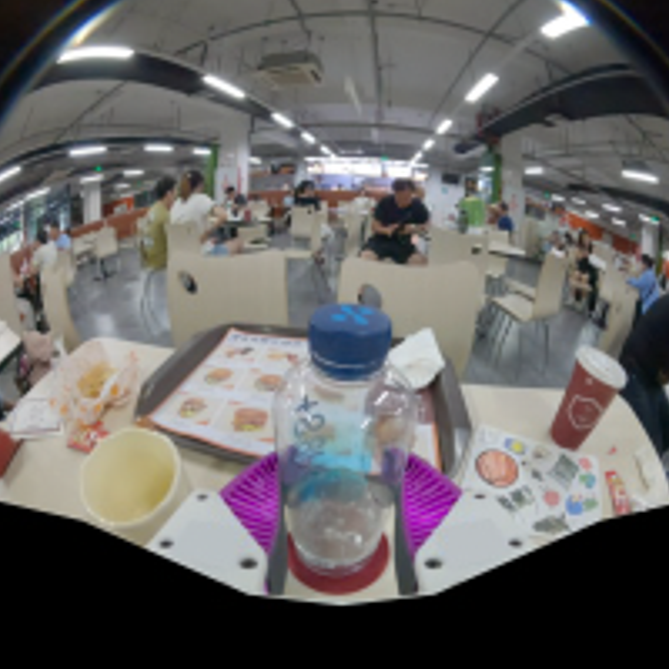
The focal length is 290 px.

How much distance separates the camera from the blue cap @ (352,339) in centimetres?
~8.5 centimetres

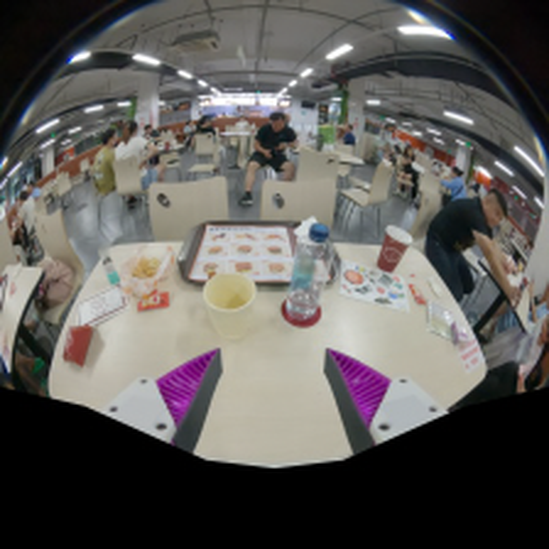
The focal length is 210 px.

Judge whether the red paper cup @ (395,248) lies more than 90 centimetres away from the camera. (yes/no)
no

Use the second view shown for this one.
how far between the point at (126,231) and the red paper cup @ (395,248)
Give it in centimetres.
~270.1 centimetres

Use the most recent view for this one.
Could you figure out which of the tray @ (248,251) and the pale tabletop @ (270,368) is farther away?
the tray

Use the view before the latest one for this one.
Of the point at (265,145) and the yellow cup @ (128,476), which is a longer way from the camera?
the point at (265,145)

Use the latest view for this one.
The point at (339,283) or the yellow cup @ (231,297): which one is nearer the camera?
the yellow cup @ (231,297)

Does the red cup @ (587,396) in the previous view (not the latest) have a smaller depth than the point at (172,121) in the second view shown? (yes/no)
yes

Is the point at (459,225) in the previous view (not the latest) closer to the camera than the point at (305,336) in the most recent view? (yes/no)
no

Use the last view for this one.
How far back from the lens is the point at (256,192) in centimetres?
~289.8 centimetres

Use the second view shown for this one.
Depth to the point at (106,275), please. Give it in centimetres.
~44.0 centimetres

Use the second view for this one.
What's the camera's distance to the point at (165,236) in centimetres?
~84.4 centimetres

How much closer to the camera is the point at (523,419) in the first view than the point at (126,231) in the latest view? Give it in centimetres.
175.6 centimetres

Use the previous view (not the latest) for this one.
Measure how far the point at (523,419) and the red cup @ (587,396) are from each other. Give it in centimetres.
~11.4 centimetres

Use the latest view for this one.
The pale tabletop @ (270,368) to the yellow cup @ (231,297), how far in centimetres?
~15.8 centimetres

